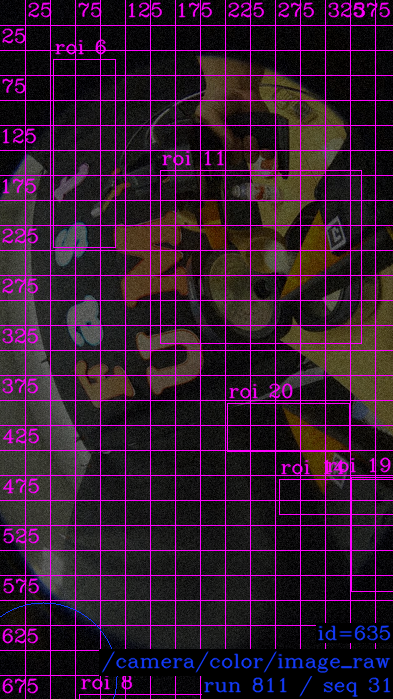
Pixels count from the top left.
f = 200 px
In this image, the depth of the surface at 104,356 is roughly 853 millimetres.
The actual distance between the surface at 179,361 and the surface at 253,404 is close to 543 millimetres.
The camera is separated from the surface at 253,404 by 1068 millimetres.
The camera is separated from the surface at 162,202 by 640 millimetres.
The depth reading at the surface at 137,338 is 835 millimetres.
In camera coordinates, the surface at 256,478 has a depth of 614 millimetres.
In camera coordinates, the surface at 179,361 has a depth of 930 millimetres.
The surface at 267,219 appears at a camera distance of 639 millimetres.
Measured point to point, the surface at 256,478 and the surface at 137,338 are 799 millimetres apart.
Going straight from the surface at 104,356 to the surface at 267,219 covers 1008 millimetres.
